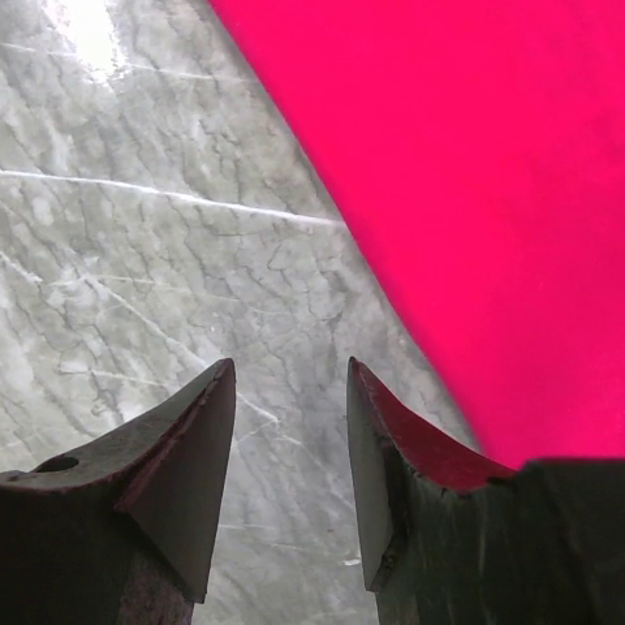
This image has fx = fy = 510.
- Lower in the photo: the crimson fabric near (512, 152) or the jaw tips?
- The jaw tips are lower in the photo.
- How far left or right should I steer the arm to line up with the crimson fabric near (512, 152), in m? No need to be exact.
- The TCP must translate sideways to align with the crimson fabric, by 0.08 m right.
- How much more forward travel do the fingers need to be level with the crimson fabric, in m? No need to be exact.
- The along-axis distance from the fingertips to the crimson fabric works out to 0.07 m.
